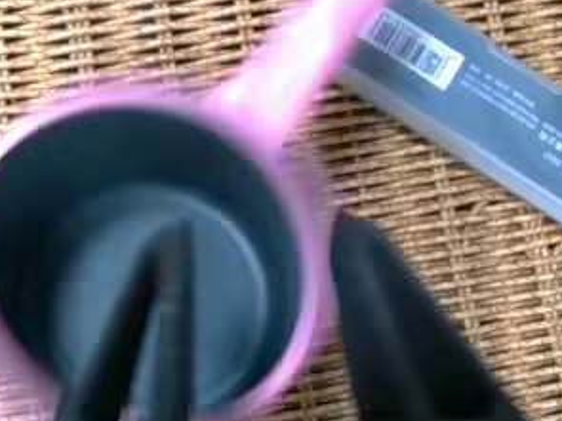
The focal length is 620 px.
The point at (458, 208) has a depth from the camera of 217 millimetres.
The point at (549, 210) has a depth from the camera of 212 millimetres.
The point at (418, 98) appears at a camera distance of 204 millimetres.
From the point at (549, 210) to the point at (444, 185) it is 34 millimetres.
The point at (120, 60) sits 206 millimetres from the camera.
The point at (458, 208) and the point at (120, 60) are 124 millimetres apart.
